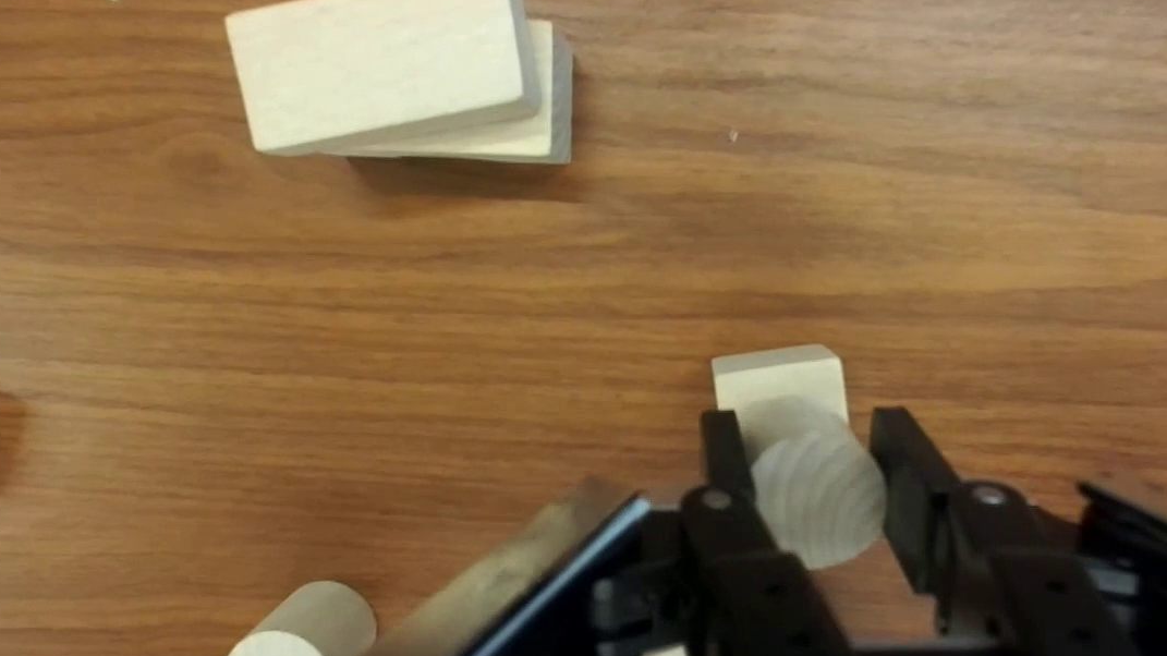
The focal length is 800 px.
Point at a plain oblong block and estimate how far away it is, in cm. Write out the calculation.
Position in the image: (392, 60)
Edges: (240, 85), (528, 38)
Span in the image = √((528 - 240)² + (85 - 38)²) = 292 px
Actual span ≈ 6.5 cm
Depth = focal length · actual span / span in the image = 800 · 6.5 / 292 = 17.8 cm
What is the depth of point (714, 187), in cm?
21.4
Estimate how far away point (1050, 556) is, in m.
0.104
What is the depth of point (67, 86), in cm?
21.8
